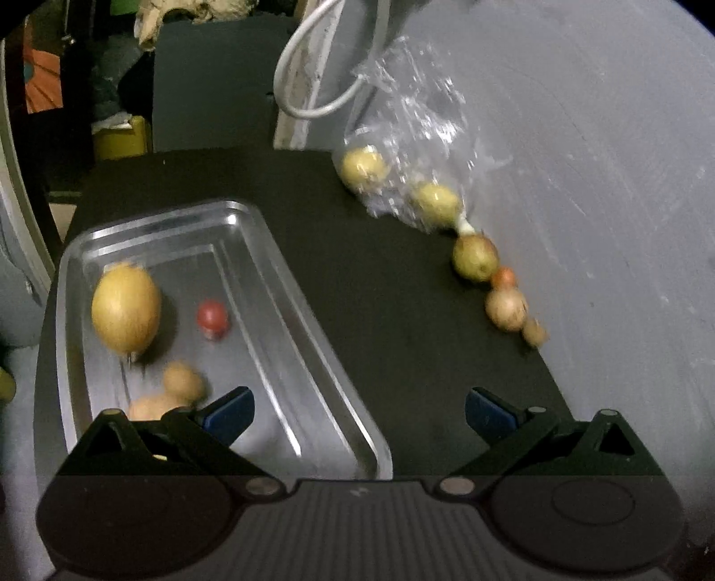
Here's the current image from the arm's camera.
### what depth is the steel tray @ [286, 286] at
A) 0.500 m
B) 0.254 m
B) 0.254 m

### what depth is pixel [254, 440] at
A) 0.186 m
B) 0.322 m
A) 0.186 m

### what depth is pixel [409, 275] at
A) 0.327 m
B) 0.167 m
A) 0.327 m

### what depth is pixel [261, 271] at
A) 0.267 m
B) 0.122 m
A) 0.267 m

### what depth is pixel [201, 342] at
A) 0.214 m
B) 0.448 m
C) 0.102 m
A) 0.214 m

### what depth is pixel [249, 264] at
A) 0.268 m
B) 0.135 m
A) 0.268 m

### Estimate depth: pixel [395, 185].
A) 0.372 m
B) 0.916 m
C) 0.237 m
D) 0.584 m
A) 0.372 m

